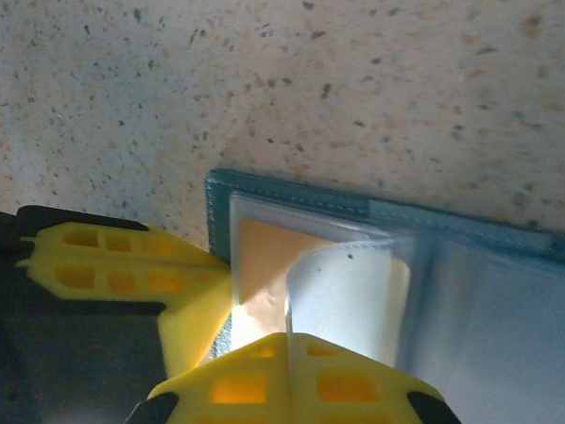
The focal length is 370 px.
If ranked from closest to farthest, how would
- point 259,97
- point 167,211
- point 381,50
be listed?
point 381,50 → point 259,97 → point 167,211

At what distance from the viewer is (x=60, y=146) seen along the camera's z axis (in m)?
0.169

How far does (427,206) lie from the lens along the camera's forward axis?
3.80 inches

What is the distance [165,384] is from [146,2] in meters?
0.116

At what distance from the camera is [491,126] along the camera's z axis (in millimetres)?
84

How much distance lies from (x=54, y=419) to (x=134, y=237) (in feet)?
0.182

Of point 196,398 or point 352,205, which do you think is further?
point 352,205

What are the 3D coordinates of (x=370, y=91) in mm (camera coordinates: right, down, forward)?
(23, -31, 95)

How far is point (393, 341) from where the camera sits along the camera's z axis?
111 millimetres

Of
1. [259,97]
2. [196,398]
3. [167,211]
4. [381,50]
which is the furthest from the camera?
[167,211]

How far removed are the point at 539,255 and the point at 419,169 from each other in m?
0.035

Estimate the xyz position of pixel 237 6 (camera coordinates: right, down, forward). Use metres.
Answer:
(-0.013, -0.059, 0.105)

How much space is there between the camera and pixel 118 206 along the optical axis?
161 millimetres

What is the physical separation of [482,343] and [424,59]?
0.247ft

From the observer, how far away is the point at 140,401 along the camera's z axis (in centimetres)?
10.6

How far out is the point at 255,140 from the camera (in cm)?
11.6

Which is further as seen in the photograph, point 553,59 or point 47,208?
point 47,208

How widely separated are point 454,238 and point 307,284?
1.87 inches

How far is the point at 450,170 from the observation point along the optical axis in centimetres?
9.1

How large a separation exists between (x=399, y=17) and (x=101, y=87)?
4.46 inches

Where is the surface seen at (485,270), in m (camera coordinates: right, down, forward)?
(0.052, 0.015, 0.093)

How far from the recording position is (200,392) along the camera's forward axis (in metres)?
0.064
